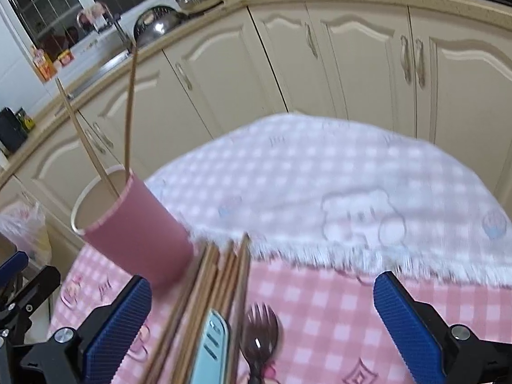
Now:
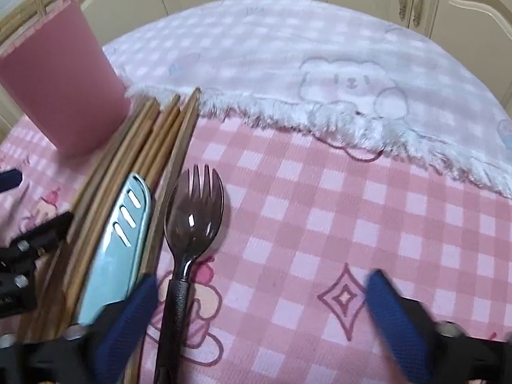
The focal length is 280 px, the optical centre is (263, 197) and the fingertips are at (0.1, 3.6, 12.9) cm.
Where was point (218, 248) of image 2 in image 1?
[277, 356]
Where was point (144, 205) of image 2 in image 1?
[224, 333]
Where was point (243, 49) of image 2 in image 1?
[275, 191]
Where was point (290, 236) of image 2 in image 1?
[323, 344]
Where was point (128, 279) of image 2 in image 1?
[218, 382]
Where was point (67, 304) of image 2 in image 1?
out of view
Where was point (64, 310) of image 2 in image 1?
out of view
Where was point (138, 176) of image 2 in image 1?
[216, 311]
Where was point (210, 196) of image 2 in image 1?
[268, 324]
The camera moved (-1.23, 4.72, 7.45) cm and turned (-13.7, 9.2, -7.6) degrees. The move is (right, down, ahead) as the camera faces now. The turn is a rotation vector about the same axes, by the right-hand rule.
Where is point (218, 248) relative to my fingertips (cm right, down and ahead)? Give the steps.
Same point in image 1: (277, 356)
Lens distortion: too large to triangulate
Depth ≈ 13.8 cm
Right of the camera = (x - centre x) * depth / focal length = (218 - 263) * 13.8 / 280 = -2.2 cm
Down from the camera = (y - centre y) * depth / focal length = (248 - 197) * 13.8 / 280 = 2.5 cm
From the fingertips = (right, down, depth) - fingertips = (-2.2, 2.5, 13.8) - (0.1, 3.6, 12.9) = (-2.3, -1.1, 0.9) cm
Is that point where the fingertips would close? maybe
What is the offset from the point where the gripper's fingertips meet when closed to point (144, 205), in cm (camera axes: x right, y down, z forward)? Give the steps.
Same point in image 1: (224, 333)
Lens distortion: too large to triangulate
Depth ≈ 14.4 cm
Right of the camera ≈ -6.5 cm
Down from the camera ≈ 0.5 cm
From the fingertips = (right, down, depth) - fingertips = (-6.5, 0.5, 14.4) - (0.1, 3.6, 12.9) = (-6.6, -3.1, 1.5) cm
Is that point where the fingertips would close? no
